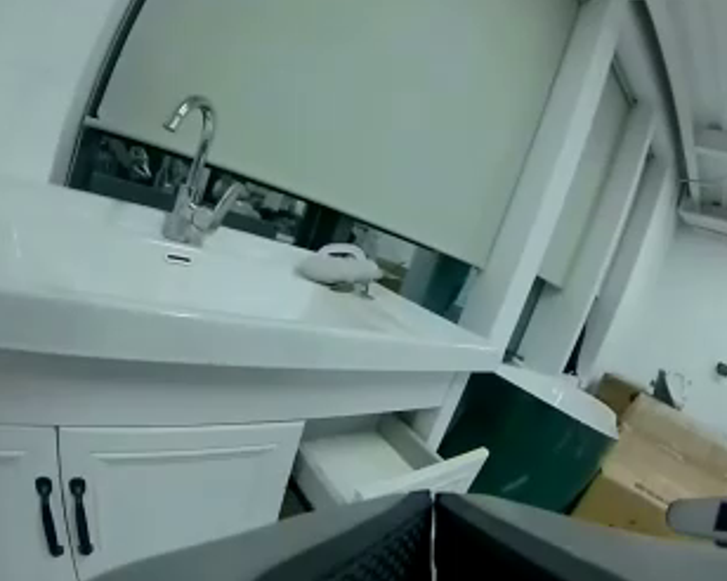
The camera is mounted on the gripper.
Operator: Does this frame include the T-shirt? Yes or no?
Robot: No
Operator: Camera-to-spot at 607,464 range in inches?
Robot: About 39.5 inches
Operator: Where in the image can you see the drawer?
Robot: 381,466
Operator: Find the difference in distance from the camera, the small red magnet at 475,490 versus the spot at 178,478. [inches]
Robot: I don't see any small red magnet in this image.
